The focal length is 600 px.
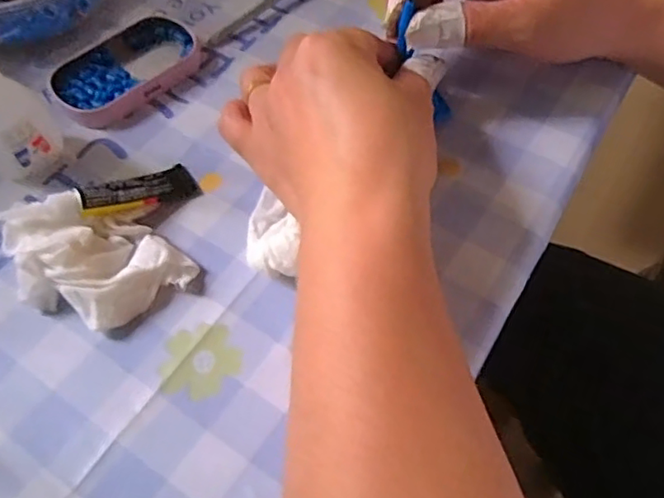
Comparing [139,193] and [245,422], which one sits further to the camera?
[139,193]

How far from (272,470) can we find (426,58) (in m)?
0.199

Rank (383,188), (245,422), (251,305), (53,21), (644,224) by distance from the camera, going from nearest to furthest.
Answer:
1. (383,188)
2. (245,422)
3. (251,305)
4. (53,21)
5. (644,224)

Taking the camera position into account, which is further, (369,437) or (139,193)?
(139,193)

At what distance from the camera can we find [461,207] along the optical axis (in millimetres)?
284

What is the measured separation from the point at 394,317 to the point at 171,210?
0.143 meters

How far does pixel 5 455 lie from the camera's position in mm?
237

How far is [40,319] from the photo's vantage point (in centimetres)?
26.7

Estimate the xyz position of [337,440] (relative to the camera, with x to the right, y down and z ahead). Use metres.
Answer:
(0.002, 0.056, 0.180)

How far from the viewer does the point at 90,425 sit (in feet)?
0.795

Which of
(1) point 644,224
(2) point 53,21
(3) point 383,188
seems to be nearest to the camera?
(3) point 383,188

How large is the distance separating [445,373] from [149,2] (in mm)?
301

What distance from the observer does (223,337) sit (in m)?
0.258

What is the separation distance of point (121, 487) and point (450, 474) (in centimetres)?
12.7

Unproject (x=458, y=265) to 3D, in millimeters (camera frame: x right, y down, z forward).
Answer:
(57, 7, 269)

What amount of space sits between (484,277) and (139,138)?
7.43 inches

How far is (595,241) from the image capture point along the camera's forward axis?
114.5 centimetres

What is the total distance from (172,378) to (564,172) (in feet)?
0.670

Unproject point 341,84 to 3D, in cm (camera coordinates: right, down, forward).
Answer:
(0.4, -6.5, 23.5)

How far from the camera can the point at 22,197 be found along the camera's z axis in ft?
0.997

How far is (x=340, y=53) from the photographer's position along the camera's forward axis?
0.791 ft

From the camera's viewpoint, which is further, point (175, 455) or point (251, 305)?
point (251, 305)

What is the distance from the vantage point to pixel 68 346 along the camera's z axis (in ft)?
0.851
